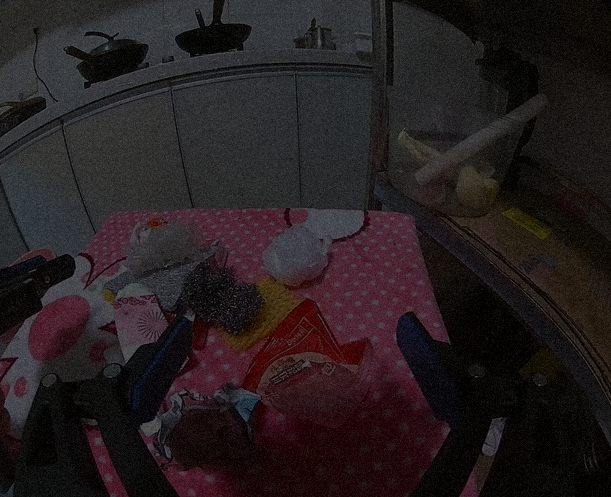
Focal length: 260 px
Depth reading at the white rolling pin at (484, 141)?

0.286 meters.

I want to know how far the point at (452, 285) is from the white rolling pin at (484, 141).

0.358 meters.

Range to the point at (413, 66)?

0.675 meters.

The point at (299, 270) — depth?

0.246 meters.

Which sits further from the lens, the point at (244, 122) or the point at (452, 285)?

The point at (244, 122).

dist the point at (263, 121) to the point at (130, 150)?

0.441 meters.

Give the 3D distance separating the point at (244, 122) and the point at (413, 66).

0.615 meters.

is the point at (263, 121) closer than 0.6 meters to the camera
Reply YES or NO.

NO.

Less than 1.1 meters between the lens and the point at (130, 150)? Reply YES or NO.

YES.

